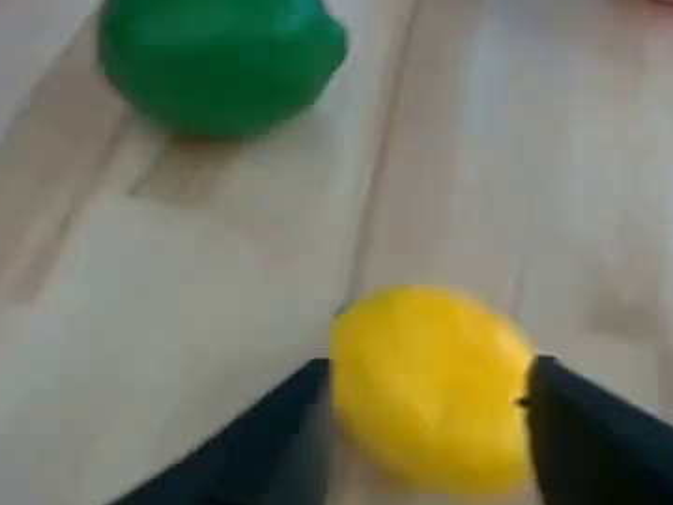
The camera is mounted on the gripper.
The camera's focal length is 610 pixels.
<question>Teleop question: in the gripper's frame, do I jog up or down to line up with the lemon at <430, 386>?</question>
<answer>down</answer>
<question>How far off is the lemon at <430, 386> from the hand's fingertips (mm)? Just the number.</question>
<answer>49</answer>
